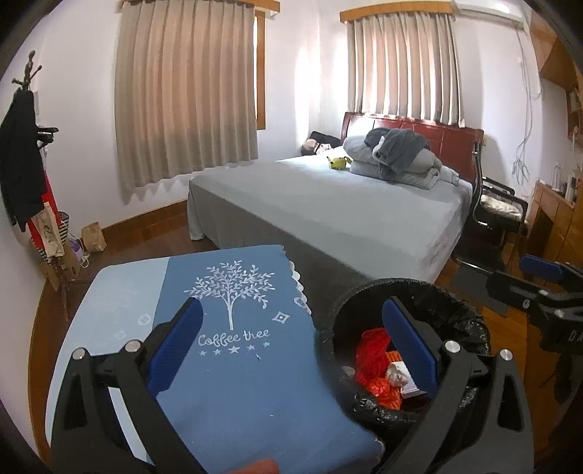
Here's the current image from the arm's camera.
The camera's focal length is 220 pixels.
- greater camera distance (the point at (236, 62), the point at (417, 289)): the point at (236, 62)
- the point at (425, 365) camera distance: 7 cm
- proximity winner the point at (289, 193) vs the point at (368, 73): the point at (289, 193)
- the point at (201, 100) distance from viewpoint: 178 cm
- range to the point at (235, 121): 211 cm
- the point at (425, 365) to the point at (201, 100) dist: 244 cm
